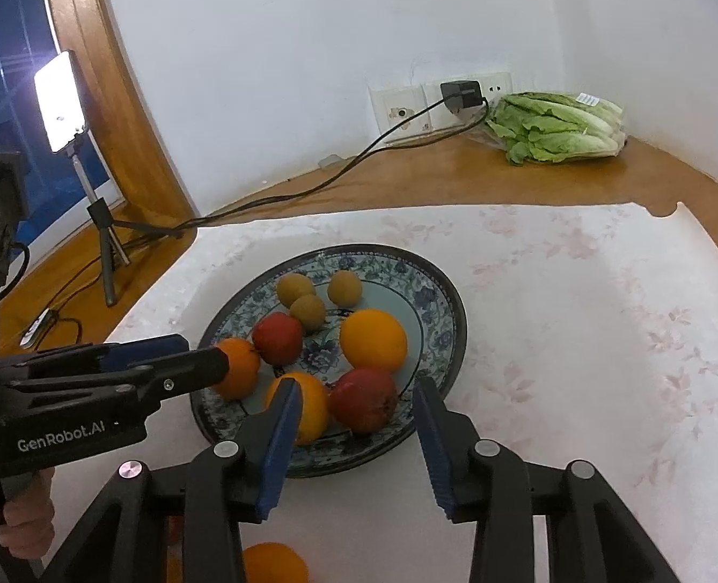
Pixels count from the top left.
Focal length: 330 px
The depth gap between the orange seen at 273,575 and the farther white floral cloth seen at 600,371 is 1.9 in.
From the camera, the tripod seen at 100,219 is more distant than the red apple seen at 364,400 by 9.2 in.
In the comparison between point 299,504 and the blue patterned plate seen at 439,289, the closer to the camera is point 299,504.
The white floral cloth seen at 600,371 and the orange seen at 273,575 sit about 7.2 in from each other.
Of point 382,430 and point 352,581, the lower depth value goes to point 352,581.
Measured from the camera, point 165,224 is 18.6 in away.
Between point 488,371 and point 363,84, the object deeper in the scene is point 363,84.
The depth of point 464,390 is 6.3 in.
